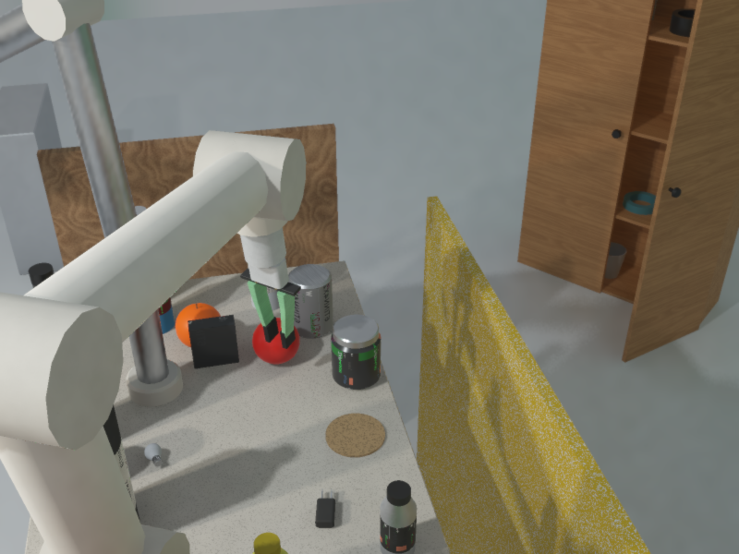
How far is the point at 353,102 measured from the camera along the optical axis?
416.4cm

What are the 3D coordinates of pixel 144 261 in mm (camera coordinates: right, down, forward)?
(-204, -14, 767)

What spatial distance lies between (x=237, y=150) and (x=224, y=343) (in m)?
0.42

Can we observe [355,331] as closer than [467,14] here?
Yes

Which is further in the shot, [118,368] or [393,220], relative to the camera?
[393,220]

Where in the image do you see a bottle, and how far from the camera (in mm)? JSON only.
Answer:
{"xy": [398, 520], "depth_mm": 1034}

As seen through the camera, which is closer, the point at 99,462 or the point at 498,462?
the point at 99,462

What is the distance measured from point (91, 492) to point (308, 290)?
2.351ft

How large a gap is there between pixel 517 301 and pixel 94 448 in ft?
7.16

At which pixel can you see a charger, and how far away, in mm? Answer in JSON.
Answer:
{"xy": [325, 511], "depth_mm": 1122}

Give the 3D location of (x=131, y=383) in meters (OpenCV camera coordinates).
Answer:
(-0.367, 0.165, 1.307)

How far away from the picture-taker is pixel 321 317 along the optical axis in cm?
143.3

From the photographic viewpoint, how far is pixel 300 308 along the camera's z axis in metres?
1.42

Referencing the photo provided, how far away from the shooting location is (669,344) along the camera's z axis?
256.8 cm

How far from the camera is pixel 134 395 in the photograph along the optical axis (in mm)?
1306

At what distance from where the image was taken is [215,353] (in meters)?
1.38

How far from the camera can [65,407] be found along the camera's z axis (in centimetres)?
60.8

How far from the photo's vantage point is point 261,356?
1371 millimetres

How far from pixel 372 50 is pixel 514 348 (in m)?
3.81
